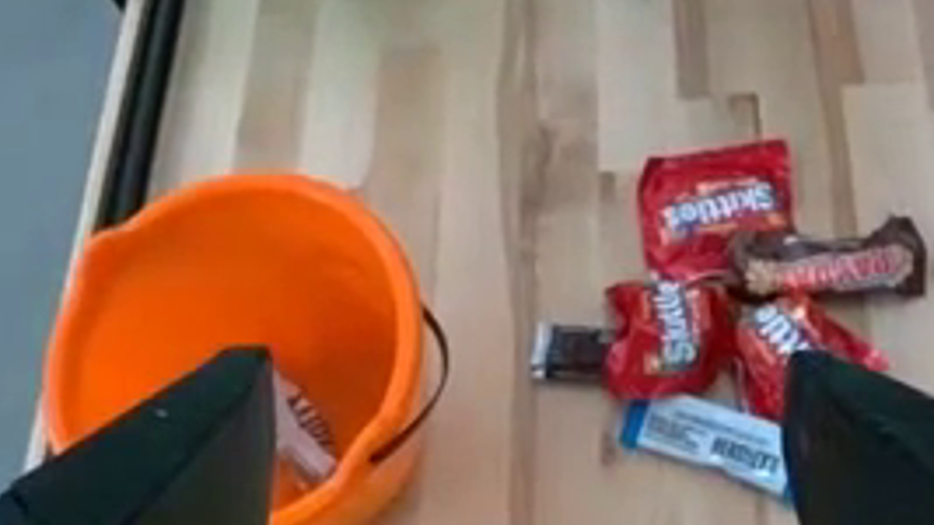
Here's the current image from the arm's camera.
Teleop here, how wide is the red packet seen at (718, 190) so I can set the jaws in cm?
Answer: 7.7 centimetres
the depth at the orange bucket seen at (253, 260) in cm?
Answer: 55.1 centimetres
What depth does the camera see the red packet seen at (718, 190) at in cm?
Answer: 59.6 centimetres
